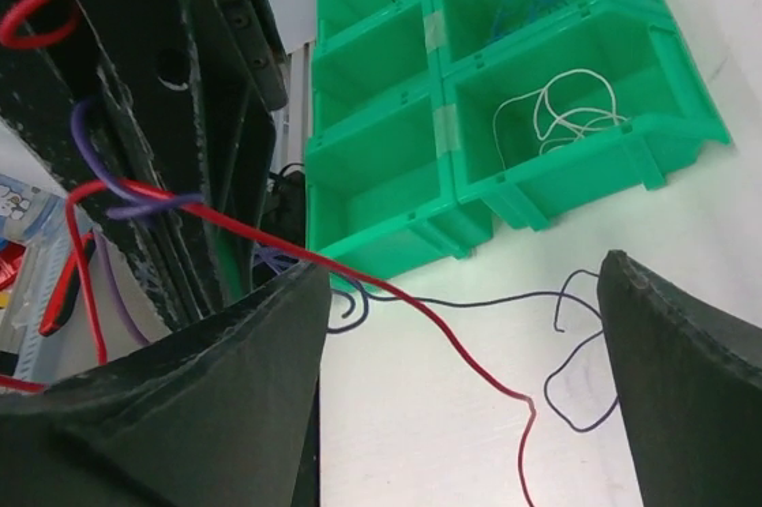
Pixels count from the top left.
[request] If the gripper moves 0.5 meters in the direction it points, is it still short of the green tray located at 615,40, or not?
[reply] No
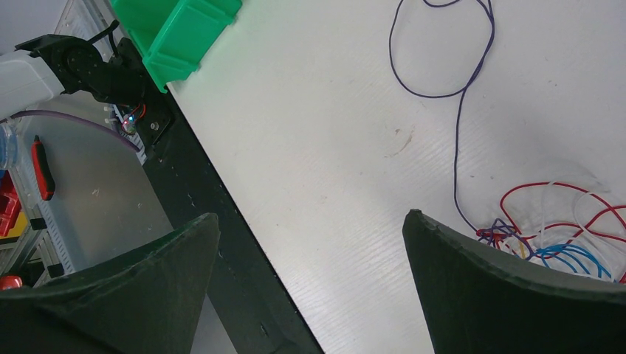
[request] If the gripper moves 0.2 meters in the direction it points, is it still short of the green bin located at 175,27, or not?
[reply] Yes
